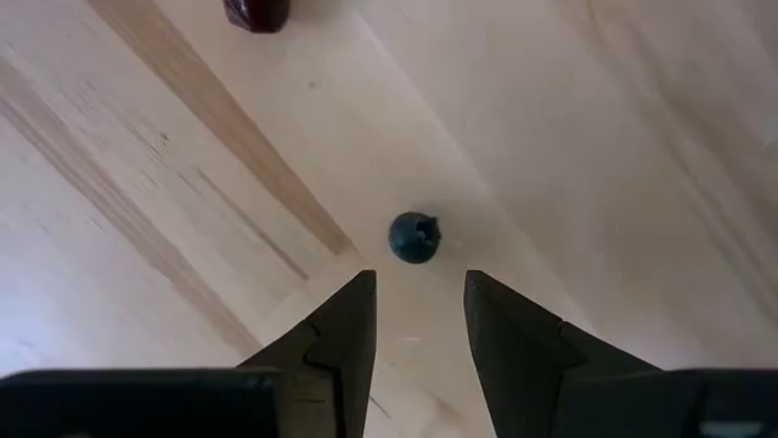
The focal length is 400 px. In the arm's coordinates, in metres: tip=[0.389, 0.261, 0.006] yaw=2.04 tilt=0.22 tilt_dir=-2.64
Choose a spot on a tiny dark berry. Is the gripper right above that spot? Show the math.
Tiny dark berry: pixel (413, 237)
Where the gripper would land: (424, 276)
Offset right in the image ≈ -0.004 m
Offset up in the image ≈ 0.014 m
Image right, in the arm's axes = (cos(yaw), sin(yaw)) = (cos(2.04), sin(2.04)) = (-0.452, 0.892)
Image up, in the arm's axes = (-sin(yaw), cos(yaw)) = (-0.892, -0.452)
Move = offset right · image right + offset up · image up = -0.004 · (-0.452, 0.892) + 0.014 · (-0.892, -0.452) = (-0.011, -0.010) m
New position = tip + move = (0.389, 0.261) + (-0.011, -0.010) = (0.378, 0.251) m
Distance to move = √((-0.011)² + (-0.010)²) = 0.015 m
Lined up (within 0.02 m)? 0.015 < 0.02, so yes
